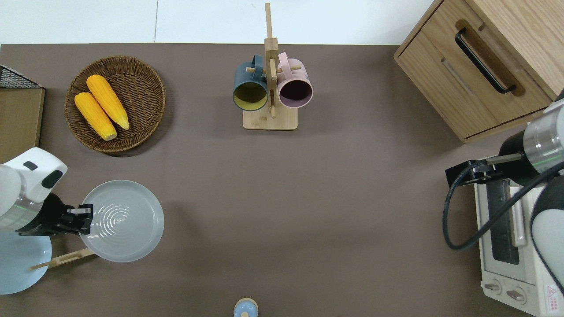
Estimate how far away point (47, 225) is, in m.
0.493
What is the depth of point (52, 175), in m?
0.463
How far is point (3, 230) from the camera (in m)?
0.435
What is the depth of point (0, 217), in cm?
40.9
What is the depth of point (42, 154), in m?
0.474
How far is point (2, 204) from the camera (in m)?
0.404
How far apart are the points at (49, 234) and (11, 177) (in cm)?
20.2
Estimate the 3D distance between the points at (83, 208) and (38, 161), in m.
0.131
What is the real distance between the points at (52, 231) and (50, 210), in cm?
9.1
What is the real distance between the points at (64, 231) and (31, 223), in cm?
12.7
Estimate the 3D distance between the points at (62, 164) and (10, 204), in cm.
8.6
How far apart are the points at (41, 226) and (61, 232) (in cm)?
10.6
